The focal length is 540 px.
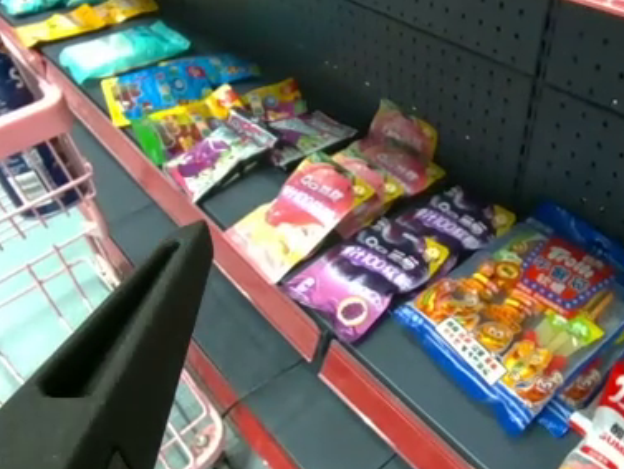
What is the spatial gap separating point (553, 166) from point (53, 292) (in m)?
1.11

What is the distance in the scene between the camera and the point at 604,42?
1.569 ft

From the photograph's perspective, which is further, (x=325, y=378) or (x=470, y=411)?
(x=325, y=378)

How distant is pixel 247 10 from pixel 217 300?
0.54m

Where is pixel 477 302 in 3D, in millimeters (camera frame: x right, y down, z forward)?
(161, 66, 511)

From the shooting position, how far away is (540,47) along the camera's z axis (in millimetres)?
535

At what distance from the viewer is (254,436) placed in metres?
0.93

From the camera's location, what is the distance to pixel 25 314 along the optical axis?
124.7 centimetres

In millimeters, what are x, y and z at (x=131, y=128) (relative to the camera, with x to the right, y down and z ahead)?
(-265, -157, 863)

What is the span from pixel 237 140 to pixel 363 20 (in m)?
0.23

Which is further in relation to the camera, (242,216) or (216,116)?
(216,116)

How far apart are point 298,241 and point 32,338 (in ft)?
2.72

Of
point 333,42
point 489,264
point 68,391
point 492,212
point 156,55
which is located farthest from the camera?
point 156,55

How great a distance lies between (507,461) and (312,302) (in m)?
0.24

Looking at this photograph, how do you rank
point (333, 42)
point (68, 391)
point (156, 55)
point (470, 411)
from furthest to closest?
point (156, 55) → point (333, 42) → point (470, 411) → point (68, 391)

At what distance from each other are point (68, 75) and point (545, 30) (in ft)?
2.67

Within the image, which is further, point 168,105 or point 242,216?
point 168,105

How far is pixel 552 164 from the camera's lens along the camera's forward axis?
58.6 cm

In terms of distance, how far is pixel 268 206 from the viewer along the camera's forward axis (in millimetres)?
689

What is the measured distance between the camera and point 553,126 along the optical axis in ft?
1.84

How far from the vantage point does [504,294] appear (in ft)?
1.69

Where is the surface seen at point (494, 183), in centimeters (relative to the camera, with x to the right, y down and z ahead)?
(23.1, -6.4, 67.1)

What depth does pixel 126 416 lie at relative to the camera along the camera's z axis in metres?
0.09
